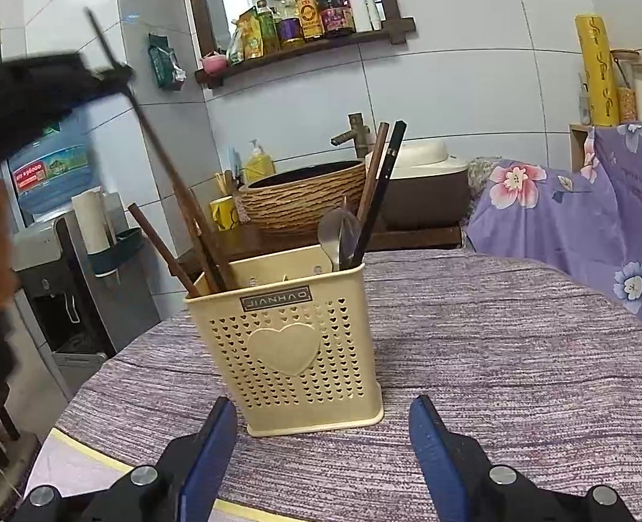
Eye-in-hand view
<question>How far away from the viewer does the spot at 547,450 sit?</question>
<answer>around 22.8cm</answer>
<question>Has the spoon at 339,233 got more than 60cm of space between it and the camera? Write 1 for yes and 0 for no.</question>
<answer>0</answer>
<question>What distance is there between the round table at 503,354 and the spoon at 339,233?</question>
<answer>around 23.1cm</answer>
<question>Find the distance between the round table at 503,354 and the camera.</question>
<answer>around 35.9cm</answer>
